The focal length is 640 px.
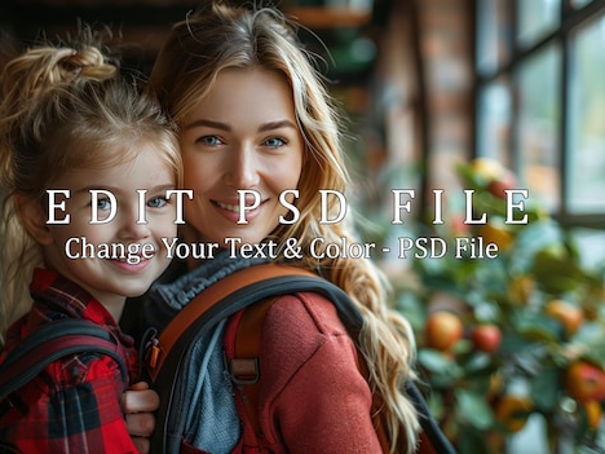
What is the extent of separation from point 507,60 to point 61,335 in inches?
72.7

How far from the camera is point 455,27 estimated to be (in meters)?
2.31

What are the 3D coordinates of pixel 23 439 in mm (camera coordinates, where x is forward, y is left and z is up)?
(478, 210, -160)

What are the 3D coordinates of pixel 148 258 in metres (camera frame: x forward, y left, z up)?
(0.53, 0.13, -0.03)

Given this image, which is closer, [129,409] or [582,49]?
[129,409]

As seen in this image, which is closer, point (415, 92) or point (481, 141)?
point (481, 141)

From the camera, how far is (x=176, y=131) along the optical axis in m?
0.54

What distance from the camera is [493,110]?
2.20 m

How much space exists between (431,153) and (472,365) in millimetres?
1359

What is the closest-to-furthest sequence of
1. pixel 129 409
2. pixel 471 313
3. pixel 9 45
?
pixel 129 409
pixel 9 45
pixel 471 313

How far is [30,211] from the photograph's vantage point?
0.54 metres

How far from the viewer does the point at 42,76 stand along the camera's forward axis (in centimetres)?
55

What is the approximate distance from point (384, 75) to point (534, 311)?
2.57m

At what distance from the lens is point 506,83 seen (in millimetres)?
2042

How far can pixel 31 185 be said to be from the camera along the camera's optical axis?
0.53 m

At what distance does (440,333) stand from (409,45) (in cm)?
201

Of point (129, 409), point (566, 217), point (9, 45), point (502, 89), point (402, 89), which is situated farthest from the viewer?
point (402, 89)

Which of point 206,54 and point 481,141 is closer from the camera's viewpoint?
point 206,54

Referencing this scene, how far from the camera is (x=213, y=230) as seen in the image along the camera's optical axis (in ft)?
1.84

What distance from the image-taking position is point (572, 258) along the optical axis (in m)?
1.06

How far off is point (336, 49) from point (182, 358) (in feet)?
5.15

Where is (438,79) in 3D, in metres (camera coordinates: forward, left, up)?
(2.31, -0.49, 0.53)

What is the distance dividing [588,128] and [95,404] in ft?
4.26
